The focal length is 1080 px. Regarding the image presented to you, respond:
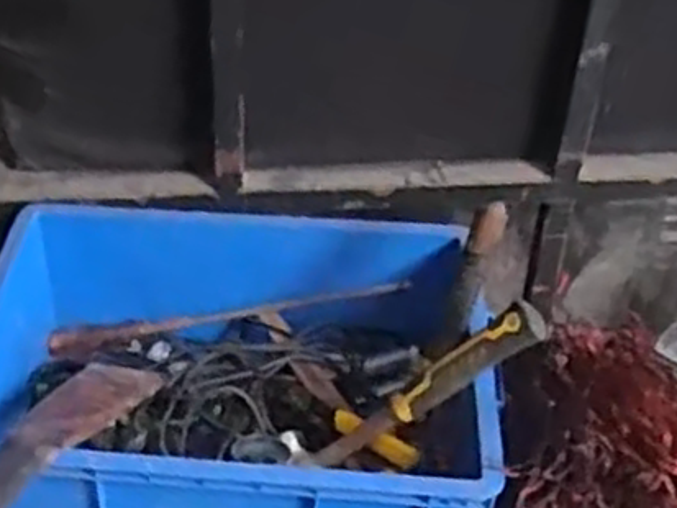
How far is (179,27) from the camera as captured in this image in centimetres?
109.4

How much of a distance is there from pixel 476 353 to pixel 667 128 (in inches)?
16.15

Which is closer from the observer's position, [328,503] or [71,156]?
[328,503]

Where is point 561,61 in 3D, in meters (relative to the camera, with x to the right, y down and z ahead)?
(0.229, -0.199, 1.154)

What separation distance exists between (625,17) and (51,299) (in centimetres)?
67.9

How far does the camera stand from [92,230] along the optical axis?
3.897ft

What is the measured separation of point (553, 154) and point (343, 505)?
1.620ft

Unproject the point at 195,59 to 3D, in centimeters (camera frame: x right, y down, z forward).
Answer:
(-14.6, -19.8, 110.3)

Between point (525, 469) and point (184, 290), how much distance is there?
19.29 inches

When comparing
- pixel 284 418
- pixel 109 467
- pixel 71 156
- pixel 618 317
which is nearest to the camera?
pixel 109 467

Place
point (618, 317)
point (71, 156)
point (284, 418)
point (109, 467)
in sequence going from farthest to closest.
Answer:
point (618, 317)
point (71, 156)
point (284, 418)
point (109, 467)

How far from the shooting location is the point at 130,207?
1178 millimetres

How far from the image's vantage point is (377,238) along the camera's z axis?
3.978 ft

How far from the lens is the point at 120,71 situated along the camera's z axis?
3.757 ft

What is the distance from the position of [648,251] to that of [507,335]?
2.651 feet

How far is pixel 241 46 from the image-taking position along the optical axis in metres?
1.105

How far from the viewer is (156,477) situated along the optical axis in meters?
0.870

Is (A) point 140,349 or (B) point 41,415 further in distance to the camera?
(A) point 140,349

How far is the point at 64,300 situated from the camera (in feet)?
3.972

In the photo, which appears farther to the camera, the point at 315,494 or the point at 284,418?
the point at 284,418

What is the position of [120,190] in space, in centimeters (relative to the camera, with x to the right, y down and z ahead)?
(-24.0, -6.9, 118.0)

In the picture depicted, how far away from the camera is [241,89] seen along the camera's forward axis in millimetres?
1124

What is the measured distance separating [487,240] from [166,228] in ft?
1.245
